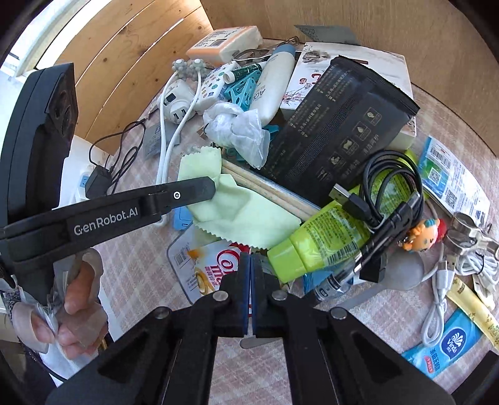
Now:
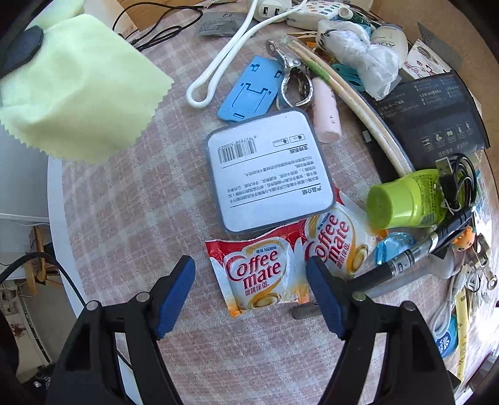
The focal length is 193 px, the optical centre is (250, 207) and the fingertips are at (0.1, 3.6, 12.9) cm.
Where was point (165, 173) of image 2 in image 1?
[161, 274]
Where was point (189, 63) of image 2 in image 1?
[149, 184]
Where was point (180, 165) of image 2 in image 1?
[167, 267]
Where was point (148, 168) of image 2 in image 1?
[151, 272]
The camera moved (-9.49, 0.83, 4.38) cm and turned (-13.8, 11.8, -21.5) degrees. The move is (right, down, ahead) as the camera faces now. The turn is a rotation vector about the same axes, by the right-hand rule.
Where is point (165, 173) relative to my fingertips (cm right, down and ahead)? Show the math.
In image 1: (161, 274)
Lens distortion: too large to triangulate
Estimated depth ≈ 14.6 cm
Right of the camera ≈ -7.0 cm
Down from the camera ≈ -2.8 cm
From the fingertips = (right, down, depth) − fingertips = (-7.0, -2.8, 14.6) − (0.1, 3.6, 12.9) = (-7.1, -6.4, 1.7) cm
Is that point where the fingertips would close? no
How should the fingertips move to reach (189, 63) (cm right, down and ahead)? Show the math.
In image 1: (149, 184)
Lens distortion: large, but it has little effect on this depth
Corrected for the turn = (149, 184) rotated by (13.8, -11.8, 21.5) degrees = (109, 74)
Parallax in x = 109 − 189 = -80 px
Pixels from centre = 109 − 250 = -141 px
Depth = (focal length × move right − pixels from centre × move ahead) / parallax = (193 × (-9.49) − (-141) × 4.38) / (-80) = (-1831.57 − (-617.58)) / (-80) = -1213.99 / (-80) = 15.2 cm
Right of the camera ≈ -6.3 cm
Down from the camera ≈ -15.1 cm
From the fingertips = (right, down, depth) − fingertips = (-6.3, -15.1, 15.2) − (0.1, 3.6, 12.9) = (-6.4, -18.7, 2.3) cm
Is that point where the fingertips would close? no
